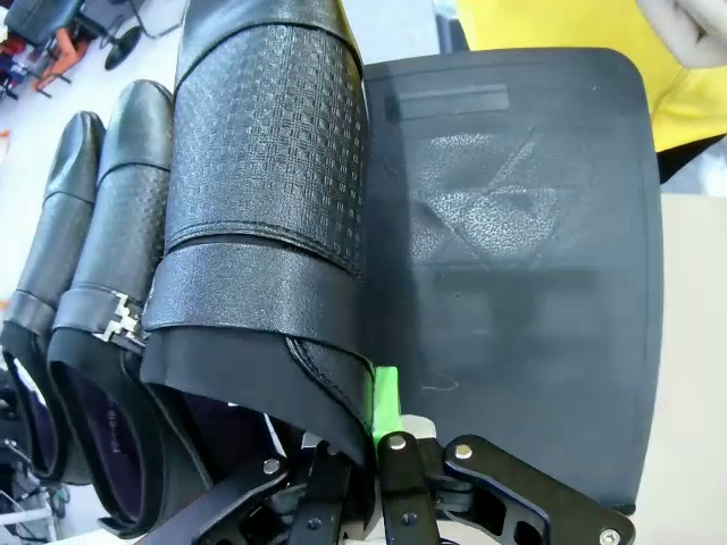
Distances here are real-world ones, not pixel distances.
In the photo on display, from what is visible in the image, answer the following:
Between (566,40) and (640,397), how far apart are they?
28.4cm

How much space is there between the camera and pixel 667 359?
23.2 centimetres

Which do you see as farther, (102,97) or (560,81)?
(102,97)

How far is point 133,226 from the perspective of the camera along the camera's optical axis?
0.608 feet

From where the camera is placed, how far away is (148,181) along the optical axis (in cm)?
19.7

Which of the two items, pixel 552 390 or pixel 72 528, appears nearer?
pixel 552 390

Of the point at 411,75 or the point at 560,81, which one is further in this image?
the point at 411,75

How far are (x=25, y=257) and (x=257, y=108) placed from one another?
2901 millimetres

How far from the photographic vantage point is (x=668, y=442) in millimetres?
220

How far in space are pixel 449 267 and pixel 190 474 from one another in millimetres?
170

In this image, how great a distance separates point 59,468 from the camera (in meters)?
0.201

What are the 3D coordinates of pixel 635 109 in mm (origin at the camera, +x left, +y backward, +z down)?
(-134, -163, -84)

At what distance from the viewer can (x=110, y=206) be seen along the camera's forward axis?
7.61 inches

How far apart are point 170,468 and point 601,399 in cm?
21.8

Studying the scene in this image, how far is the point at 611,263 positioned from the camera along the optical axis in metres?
0.175

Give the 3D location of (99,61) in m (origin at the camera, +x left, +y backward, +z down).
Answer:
(1.878, -2.189, -1.528)

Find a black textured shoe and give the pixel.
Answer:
(267, 170)

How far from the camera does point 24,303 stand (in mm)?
192
